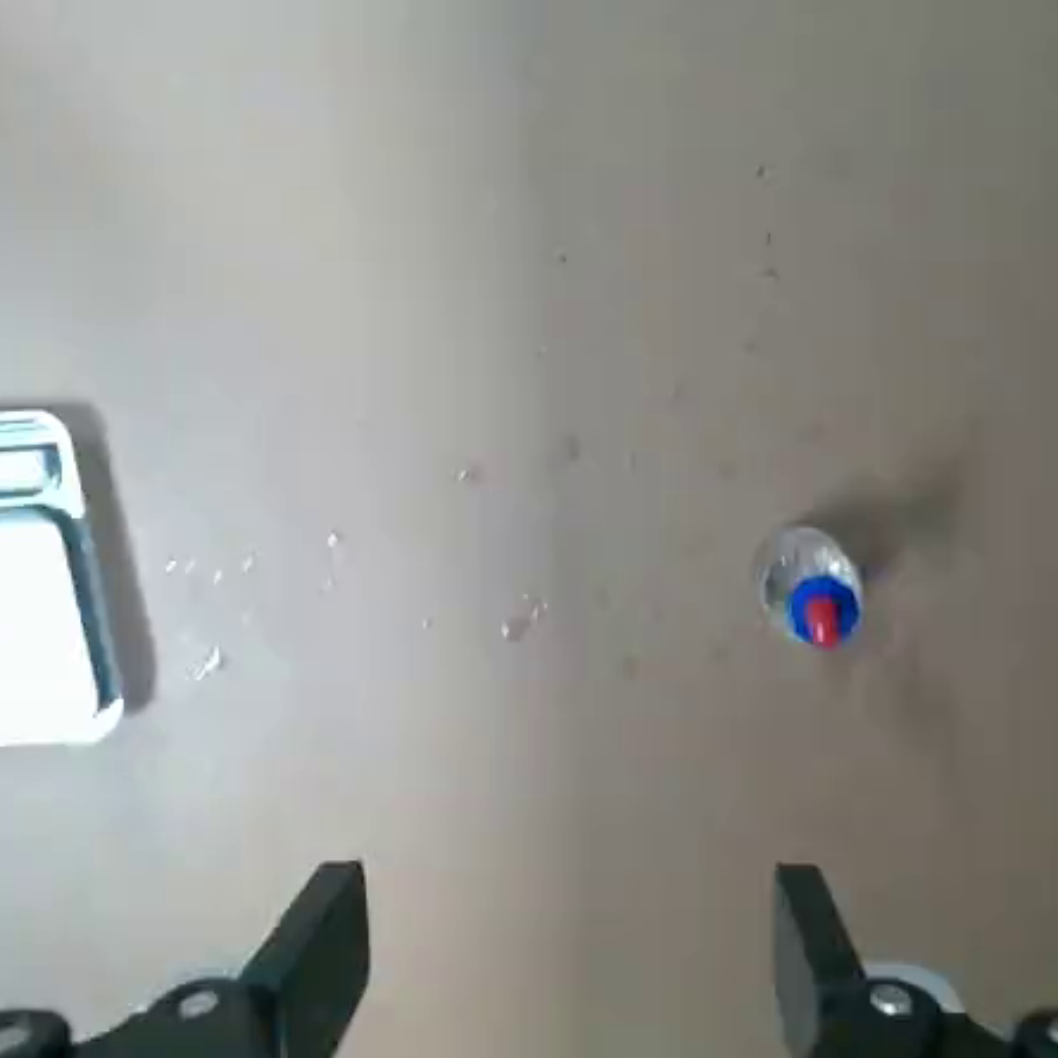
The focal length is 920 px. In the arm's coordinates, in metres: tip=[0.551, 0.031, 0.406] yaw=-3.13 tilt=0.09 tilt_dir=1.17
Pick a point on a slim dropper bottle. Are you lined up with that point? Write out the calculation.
Slim dropper bottle: at (814, 593)
Spot straight below the gripper: (637, 527)
Gap right in the picture ≈ 0.090 m
Gap up in the picture ≈ -0.017 m
Picture right, in the arm's axes = (cos(yaw), sin(yaw)) = (cos(-3.13), sin(-3.13)) = (-1.000, -0.012)
Picture up, in the arm's axes = (-sin(yaw), cos(yaw)) = (0.012, -1.000)
Move = gap right × picture right + gap up × picture up = 0.090 × (-1.000, -0.012) + (-0.017) × (0.012, -1.000) = (-0.090, 0.016) m
Target = tip + move = (0.551, 0.031) + (-0.090, 0.016) = (0.461, 0.047) m
Length of the move = √((-0.090)² + 0.016²) = 0.091 m
Lined up (within 0.02 m)? 0.091 ≥ 0.02, so no
